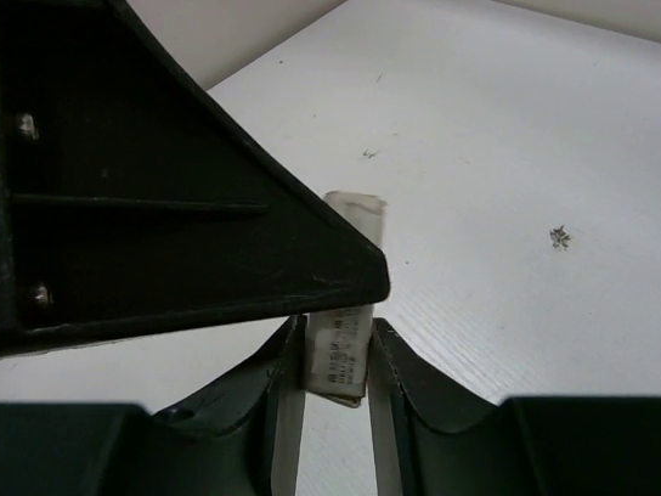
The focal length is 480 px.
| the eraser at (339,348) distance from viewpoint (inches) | 4.8 |
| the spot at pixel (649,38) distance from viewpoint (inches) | 19.0 |
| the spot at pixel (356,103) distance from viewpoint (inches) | 21.2 |
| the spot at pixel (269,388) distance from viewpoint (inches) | 3.5 |
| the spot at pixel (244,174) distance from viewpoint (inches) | 4.2 |
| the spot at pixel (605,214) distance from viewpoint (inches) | 14.4 |
